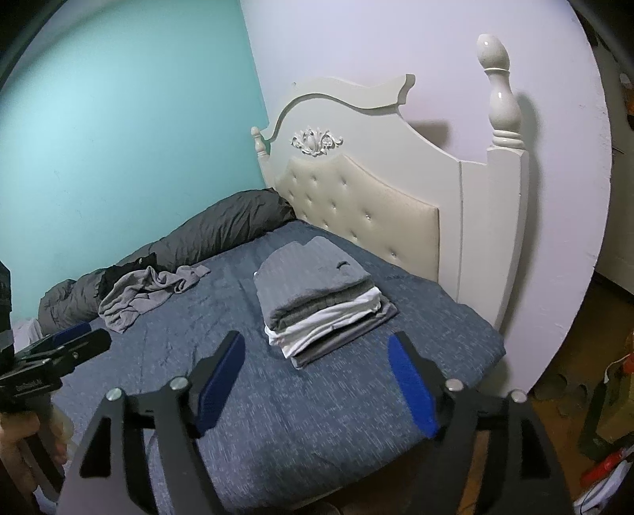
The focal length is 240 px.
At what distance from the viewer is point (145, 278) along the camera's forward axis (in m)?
0.940

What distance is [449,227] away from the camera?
492 millimetres

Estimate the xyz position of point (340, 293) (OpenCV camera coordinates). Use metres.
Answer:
(0.049, 0.048, 0.497)

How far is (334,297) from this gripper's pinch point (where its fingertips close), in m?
0.368

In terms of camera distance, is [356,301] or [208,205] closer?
[356,301]

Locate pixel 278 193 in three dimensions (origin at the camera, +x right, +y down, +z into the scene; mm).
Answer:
(-221, -453, 1375)

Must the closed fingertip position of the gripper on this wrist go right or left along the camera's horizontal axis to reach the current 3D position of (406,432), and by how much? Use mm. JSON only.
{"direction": "right", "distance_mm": 154}

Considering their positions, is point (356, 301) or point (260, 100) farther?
point (260, 100)

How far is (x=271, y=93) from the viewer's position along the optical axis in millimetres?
1157

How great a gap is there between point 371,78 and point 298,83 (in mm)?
278

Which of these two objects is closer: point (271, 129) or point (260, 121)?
point (271, 129)

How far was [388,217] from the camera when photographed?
64.7 cm

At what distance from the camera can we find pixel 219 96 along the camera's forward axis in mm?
1168

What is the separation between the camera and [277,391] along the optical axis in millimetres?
471

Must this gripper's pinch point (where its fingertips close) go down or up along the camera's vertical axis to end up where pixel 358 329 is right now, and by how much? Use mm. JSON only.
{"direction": "down", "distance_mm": 94}

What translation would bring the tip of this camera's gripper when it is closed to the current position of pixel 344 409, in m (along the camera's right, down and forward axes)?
(0.051, 0.221, 0.267)

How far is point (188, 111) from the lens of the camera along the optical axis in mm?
1123

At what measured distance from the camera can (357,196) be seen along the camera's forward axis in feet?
2.413

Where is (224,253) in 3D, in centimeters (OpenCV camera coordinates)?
(-47.5, -8.7, 119.1)

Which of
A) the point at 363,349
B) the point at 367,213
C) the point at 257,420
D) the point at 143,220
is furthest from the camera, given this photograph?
the point at 143,220

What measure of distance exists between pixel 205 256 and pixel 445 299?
109.4 centimetres

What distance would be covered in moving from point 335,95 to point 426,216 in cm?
43.8

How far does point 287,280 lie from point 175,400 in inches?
18.81

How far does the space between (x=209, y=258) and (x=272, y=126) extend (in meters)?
0.750

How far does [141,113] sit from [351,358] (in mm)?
1710

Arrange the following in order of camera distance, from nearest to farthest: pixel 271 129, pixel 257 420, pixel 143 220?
pixel 257 420
pixel 271 129
pixel 143 220

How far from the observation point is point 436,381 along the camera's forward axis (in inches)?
3.05
